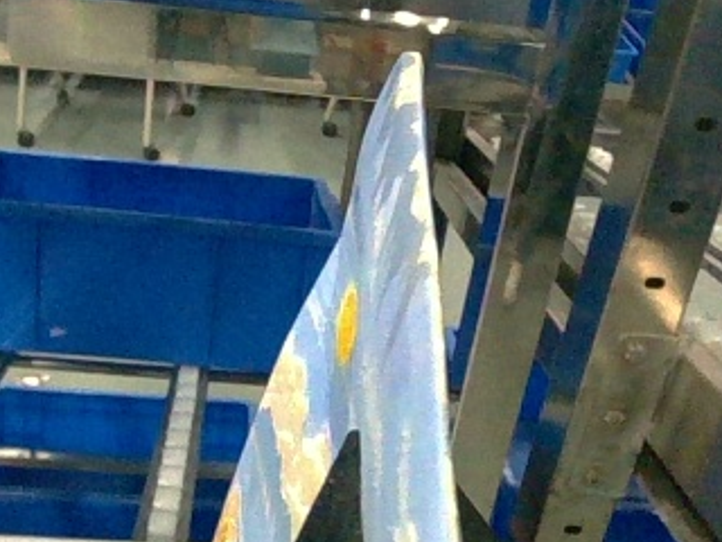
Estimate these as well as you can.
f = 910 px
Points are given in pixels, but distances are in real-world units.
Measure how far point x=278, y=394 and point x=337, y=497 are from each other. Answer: ~65 millimetres
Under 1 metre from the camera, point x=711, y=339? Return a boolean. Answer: true
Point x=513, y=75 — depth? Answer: ~446 millimetres
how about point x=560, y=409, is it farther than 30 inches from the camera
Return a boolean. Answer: false
